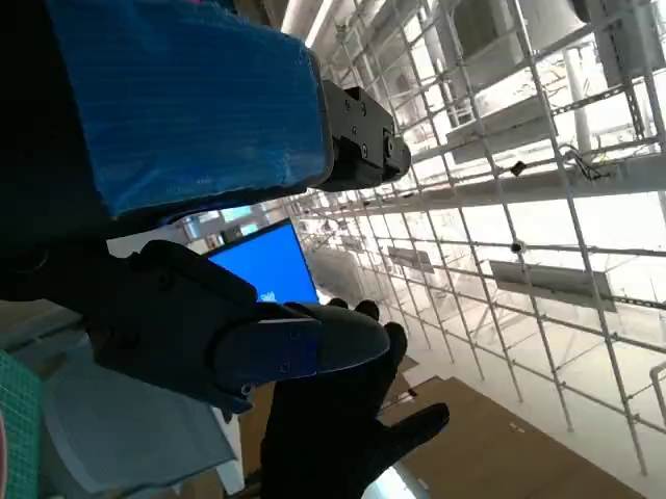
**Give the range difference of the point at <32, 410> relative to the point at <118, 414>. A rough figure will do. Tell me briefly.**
Something like -48 centimeters.

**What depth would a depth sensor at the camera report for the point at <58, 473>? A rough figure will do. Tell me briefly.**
94 centimeters.

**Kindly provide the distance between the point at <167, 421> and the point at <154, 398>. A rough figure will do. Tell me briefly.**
Approximately 6 centimeters.

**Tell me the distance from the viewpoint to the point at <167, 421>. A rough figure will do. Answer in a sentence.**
That's 97 centimeters.

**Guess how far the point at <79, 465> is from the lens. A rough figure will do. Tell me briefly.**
Around 93 centimeters.

